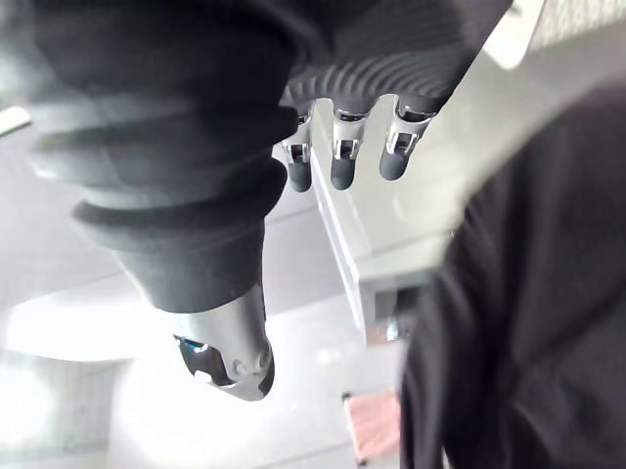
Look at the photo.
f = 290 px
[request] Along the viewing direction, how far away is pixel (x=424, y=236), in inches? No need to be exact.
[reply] 15
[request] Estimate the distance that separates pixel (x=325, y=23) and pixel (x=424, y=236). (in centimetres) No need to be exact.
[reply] 37
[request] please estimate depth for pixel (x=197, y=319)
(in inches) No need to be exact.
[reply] 3
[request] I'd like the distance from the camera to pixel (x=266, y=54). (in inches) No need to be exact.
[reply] 2
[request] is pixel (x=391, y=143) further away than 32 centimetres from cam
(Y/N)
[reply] N
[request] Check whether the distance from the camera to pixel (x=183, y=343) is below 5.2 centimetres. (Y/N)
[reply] N
